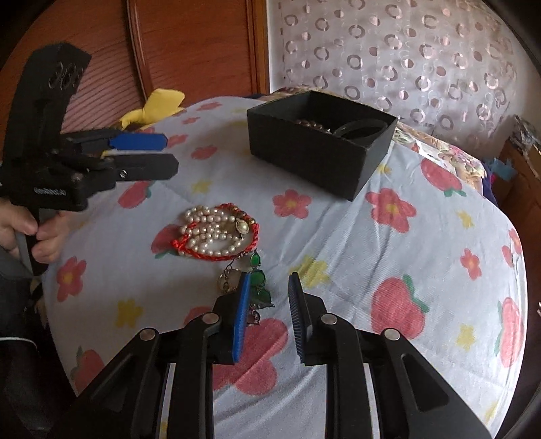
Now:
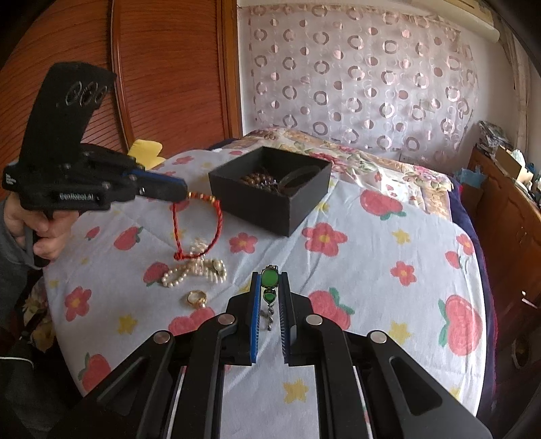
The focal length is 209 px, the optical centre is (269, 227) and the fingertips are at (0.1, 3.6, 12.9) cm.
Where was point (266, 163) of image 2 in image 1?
[314, 110]
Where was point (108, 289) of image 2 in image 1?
[107, 261]
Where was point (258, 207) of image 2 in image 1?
[316, 157]
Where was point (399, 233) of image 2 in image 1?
[463, 215]
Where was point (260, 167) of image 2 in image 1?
[308, 113]
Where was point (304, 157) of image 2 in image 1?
[363, 107]
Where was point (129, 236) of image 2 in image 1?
[138, 190]
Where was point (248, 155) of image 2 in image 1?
[294, 98]
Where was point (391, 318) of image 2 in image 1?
[461, 319]
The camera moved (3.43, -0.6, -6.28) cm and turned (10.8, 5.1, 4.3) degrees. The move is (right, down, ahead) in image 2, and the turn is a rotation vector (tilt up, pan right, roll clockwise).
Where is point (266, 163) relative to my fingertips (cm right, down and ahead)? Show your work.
Same point in image 1: (314, 110)
Lens distortion: too large to triangulate
Depth ≈ 34.6 cm
Right of the camera ≈ -0.6 cm
Down from the camera ≈ -11.1 cm
From the fingertips = (right, down, depth) − fingertips = (-0.6, -11.1, 34.6) − (0.1, 3.6, 12.9) = (-0.7, -14.7, 21.7) cm
Between the fingers? no
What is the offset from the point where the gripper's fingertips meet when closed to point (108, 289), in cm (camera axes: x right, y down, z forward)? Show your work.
Same point in image 1: (107, 261)
Lens distortion: too large to triangulate
Depth ≈ 18.7 cm
Right of the camera ≈ -19.4 cm
Down from the camera ≈ 7.5 cm
From the fingertips = (right, down, depth) − fingertips = (-19.4, 7.5, 18.7) − (0.1, 3.6, 12.9) = (-19.5, 3.9, 5.8) cm
Between the fingers? no
